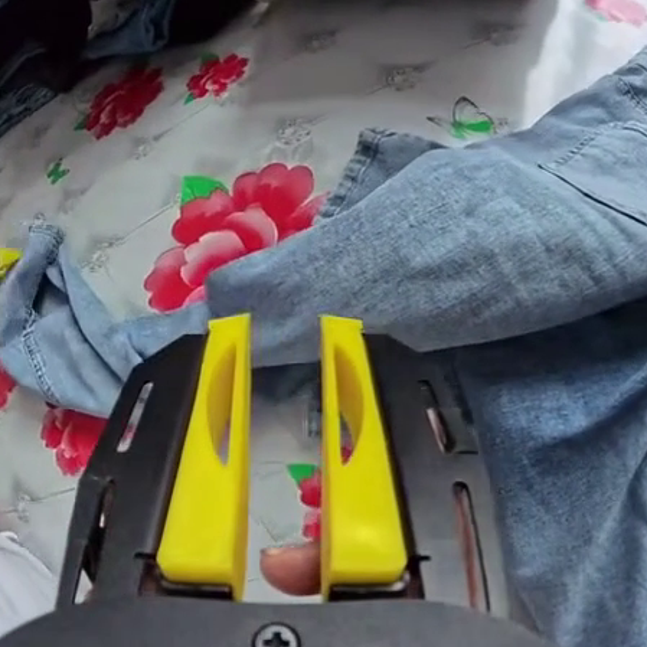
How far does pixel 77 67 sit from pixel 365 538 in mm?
766

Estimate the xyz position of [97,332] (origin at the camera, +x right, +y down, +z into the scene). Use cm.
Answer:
(-20.6, 0.7, 33.5)

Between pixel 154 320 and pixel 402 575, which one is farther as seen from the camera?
pixel 154 320

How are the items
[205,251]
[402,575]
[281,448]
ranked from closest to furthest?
[402,575], [281,448], [205,251]

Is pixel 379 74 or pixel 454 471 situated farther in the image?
pixel 379 74

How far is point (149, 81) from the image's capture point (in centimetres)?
46.9

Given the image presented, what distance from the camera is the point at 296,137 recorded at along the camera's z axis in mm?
361

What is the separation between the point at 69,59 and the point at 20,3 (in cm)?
13.0

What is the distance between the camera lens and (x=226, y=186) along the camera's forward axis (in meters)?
0.365

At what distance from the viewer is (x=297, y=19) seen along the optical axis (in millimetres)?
422

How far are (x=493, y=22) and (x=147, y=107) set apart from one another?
422mm

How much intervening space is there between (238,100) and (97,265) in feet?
0.781

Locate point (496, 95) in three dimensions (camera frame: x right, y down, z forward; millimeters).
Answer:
(159, -200, 317)

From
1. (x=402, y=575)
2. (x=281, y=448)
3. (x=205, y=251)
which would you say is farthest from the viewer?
(x=205, y=251)

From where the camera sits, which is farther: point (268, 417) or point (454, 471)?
point (268, 417)

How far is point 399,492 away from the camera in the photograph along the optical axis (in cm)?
7.3

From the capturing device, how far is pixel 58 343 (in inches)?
13.57

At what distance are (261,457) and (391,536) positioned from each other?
0.758 ft

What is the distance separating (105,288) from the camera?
372 mm

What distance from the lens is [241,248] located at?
1.110 ft

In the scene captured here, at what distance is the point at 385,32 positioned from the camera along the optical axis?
0.375m

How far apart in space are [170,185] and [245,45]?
0.218m

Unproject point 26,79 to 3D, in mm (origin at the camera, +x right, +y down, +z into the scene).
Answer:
(-508, -442, 518)
